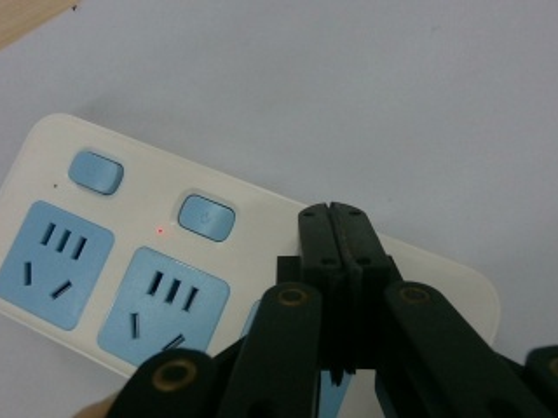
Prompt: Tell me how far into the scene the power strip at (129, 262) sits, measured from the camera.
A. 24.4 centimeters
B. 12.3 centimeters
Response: B

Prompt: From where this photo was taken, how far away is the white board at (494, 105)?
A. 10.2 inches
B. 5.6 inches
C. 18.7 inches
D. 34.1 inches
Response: B

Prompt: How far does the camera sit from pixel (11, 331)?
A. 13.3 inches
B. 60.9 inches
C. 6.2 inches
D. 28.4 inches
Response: C

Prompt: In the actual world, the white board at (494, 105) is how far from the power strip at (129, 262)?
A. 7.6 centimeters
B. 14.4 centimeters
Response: B

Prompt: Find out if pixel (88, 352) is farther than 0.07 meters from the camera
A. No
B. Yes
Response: B

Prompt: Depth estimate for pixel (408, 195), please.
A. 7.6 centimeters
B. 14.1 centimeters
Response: B

